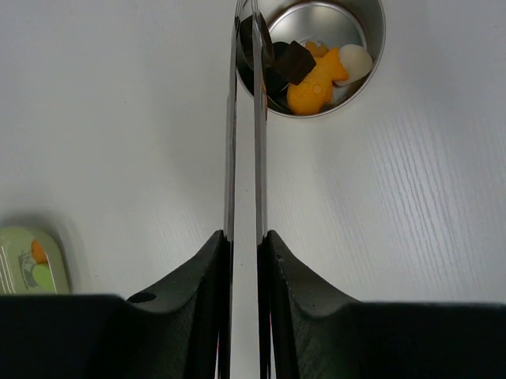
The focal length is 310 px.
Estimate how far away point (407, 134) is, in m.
0.279
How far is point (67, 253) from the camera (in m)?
0.402
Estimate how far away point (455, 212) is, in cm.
27.9
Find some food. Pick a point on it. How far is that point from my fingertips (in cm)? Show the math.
Where the fingertips would meet: pixel (245, 234), depth ≈ 14.9 cm
Food: pixel (306, 98), depth ≈ 25.5 cm
Forward = object depth - fingertip depth = 25.5 - 14.9 = 10.6 cm
Right of the fingertips ≈ 4.8 cm
Down from the fingertips ≈ -9.8 cm
Straight-line distance = sqrt(forward^2 + right^2 + down^2) = sqrt(10.6^2 + 4.8^2 + (-9.8)^2) = 15.2 cm
